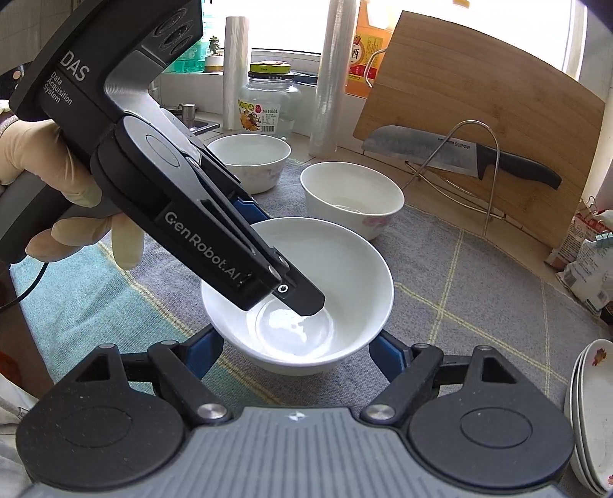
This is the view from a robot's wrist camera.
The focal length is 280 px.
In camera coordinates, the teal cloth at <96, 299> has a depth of 8.5 in.
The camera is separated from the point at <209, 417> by 2.1 in.
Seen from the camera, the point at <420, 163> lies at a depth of 14.2 in.
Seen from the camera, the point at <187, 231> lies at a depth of 3.4 in.
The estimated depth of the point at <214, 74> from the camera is 22.5 in.
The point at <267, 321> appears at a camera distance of 6.6 in.
